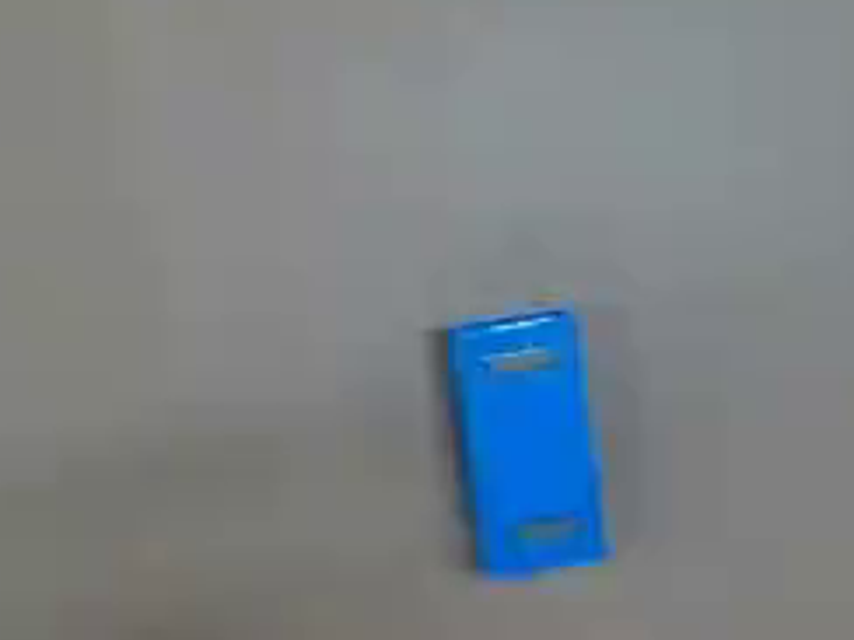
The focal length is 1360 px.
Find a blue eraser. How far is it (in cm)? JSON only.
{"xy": [533, 442], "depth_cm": 56.7}
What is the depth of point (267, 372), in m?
0.595
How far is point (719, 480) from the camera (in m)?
0.598
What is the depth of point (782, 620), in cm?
60.5
